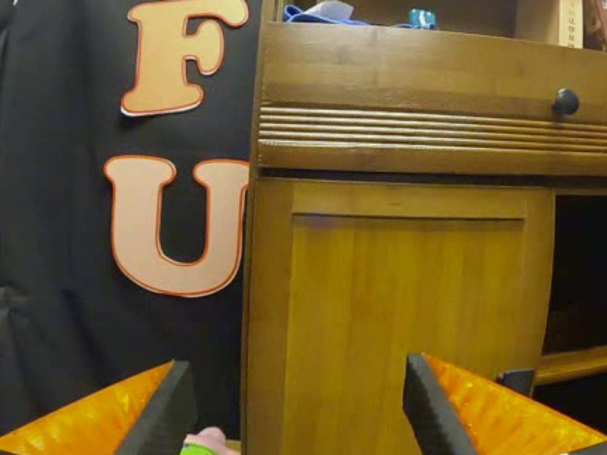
Question: Please determine how far apart the cabinet at (480, 124) and the round knob at (565, 100) are.
Answer: ~87 mm

Question: Say the depth of the cabinet at (480, 124).
Answer: The cabinet at (480, 124) sits about 358 mm away.

Question: Checking: how far is the round knob at (565, 100) from my camera right now?
Answer: Around 340 mm.

Question: Distance of the point at (544, 250) from the lens?
Answer: The depth is 374 mm.

